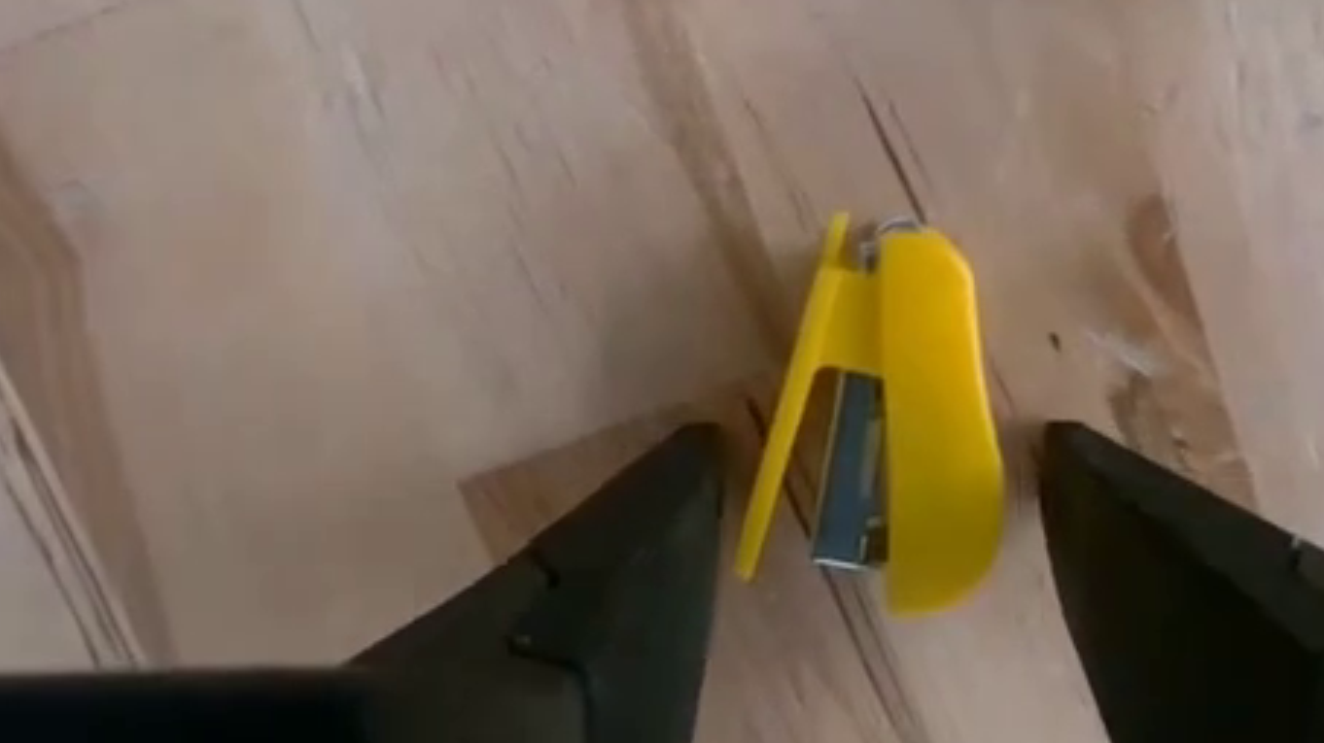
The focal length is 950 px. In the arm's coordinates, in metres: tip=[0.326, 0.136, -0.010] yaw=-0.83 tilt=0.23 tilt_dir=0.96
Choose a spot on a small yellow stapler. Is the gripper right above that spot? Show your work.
Small yellow stapler: at (896, 412)
Going straight down, the gripper lands at: (897, 460)
Gap right in the image ~ 0.000 m
Gap up in the image ~ 0.010 m
Image right, in the arm's axes = (cos(yaw), sin(yaw)) = (cos(-0.83), sin(-0.83)) = (0.675, -0.738)
Image up, in the arm's axes = (-sin(yaw), cos(yaw)) = (0.738, 0.675)
Move = gap right * image right + gap up * image up = 0.000 * (0.675, -0.738) + 0.010 * (0.738, 0.675) = (0.007, 0.007) m
New position = tip + move = (0.326, 0.136) + (0.007, 0.007) = (0.333, 0.143) m
Length of the move = sqrt(0.007**2 + 0.007**2) = 0.010 m
Lined up (within 0.02 m)? 0.010 < 0.02, so yes
